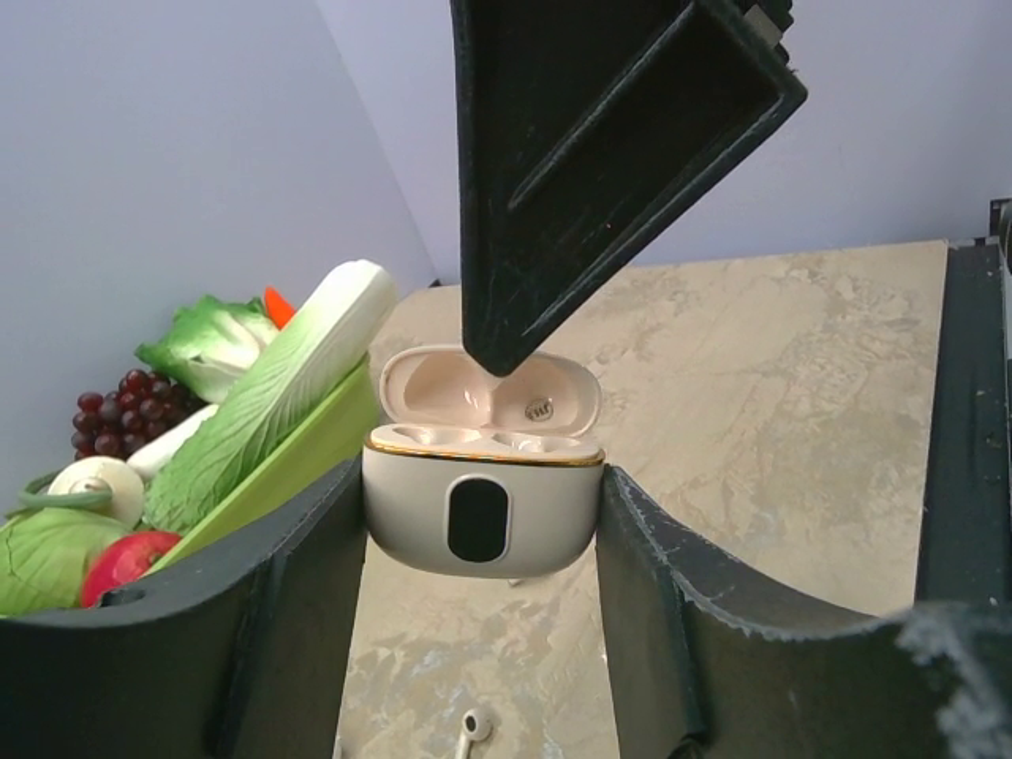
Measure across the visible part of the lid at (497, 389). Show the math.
True size: about 5.3 cm
Edges: (380, 379), (600, 399)
Apparent size = sqrt((600 - 380)^2 + (399 - 379)^2) = 221 px
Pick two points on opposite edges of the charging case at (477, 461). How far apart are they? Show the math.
True size: about 5.0 cm
Edges: (364, 451), (600, 473)
Apparent size = sqrt((600 - 364)^2 + (473 - 451)^2) = 237 px
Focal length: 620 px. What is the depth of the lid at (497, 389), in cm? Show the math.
Depth = focal length * true size / apparent size = 620 * 5.3 / 221 = 14.9 cm
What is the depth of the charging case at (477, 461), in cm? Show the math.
Depth = focal length * true size / apparent size = 620 * 5.0 / 237 = 13.1 cm
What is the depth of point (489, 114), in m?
0.12
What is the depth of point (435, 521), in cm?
12.8
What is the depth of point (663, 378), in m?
0.54
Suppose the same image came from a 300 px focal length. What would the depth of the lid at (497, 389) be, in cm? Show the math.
Depth = focal length * true size / apparent size = 300 * 5.3 / 221 = 7.2 cm
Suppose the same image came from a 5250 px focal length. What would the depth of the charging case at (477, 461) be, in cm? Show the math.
Depth = focal length * true size / apparent size = 5250 * 5.0 / 237 = 110.8 cm
